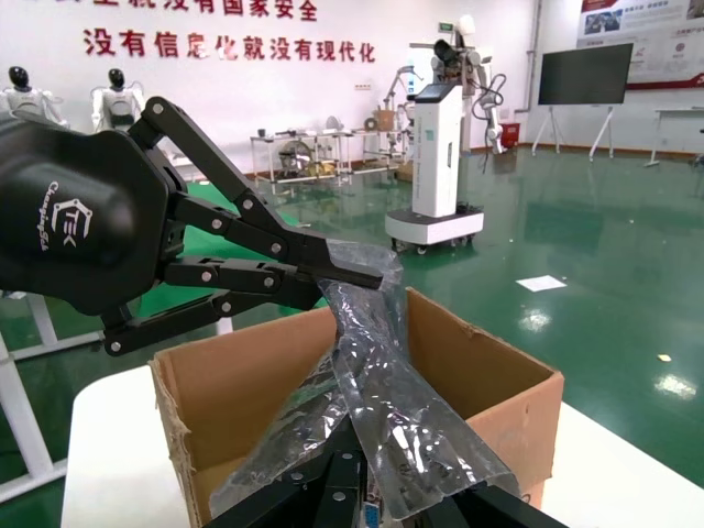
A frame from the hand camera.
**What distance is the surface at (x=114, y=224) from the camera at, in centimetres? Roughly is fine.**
Roughly 17 cm.

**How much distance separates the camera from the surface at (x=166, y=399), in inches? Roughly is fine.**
Depth: 15 in.

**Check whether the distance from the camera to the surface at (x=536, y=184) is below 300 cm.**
no

